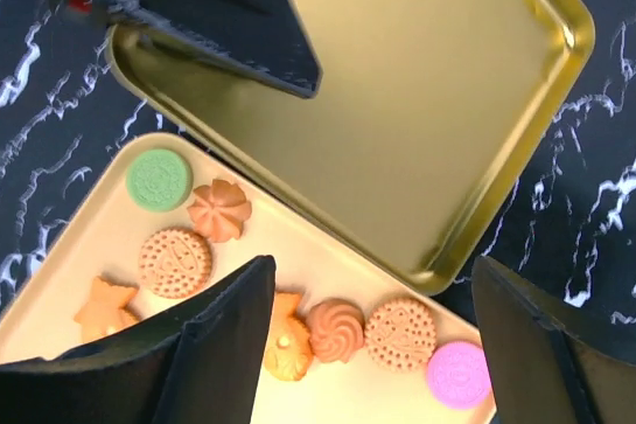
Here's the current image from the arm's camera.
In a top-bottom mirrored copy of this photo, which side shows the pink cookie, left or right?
right
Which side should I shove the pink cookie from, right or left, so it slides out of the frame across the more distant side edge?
right
